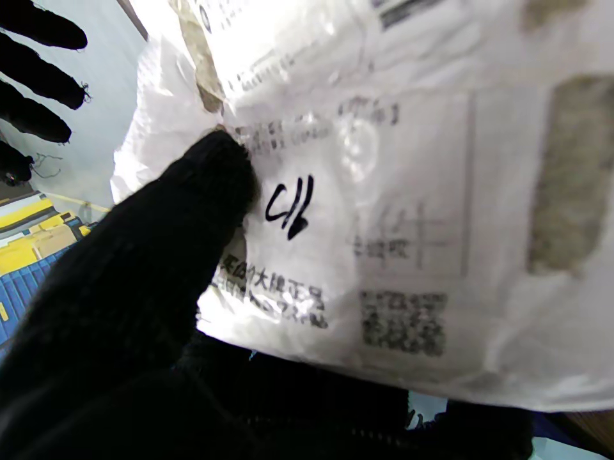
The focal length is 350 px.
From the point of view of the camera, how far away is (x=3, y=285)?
47.0 centimetres

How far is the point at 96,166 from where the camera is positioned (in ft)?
1.965

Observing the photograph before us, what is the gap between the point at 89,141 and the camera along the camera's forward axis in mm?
617

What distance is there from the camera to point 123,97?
0.666m

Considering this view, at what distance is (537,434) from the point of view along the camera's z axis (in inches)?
8.23

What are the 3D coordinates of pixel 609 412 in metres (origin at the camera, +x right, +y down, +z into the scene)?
(0.159, 0.096, 0.192)

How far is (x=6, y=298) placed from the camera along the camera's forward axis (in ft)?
1.516

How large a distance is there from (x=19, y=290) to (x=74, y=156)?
25.5cm

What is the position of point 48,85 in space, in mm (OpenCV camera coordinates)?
(-169, -95, 217)

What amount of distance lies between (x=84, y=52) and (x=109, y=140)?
22.5 centimetres

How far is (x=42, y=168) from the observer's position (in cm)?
58.0

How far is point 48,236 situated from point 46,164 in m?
0.149

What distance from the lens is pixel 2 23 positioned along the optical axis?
0.663 feet
